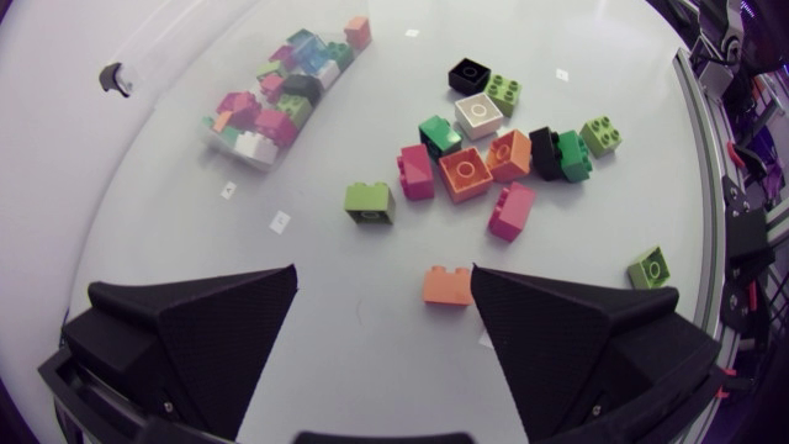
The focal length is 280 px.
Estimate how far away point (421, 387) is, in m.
0.166
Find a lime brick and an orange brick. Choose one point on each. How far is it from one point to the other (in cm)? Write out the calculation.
Lime brick: at (369, 201), depth ≈ 19.6 cm
Orange brick: at (449, 286), depth ≈ 16.3 cm
Offset across the image ≈ 7.3 cm
Depth offset = 19.6 - 16.3 = 3.3 cm
Total distance = sqrt(offset across the image^2 + depth offset^2) = sqrt(7.3^2 + 3.3^2) = 8.0 cm
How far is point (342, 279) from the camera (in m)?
0.210
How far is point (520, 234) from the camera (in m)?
0.196
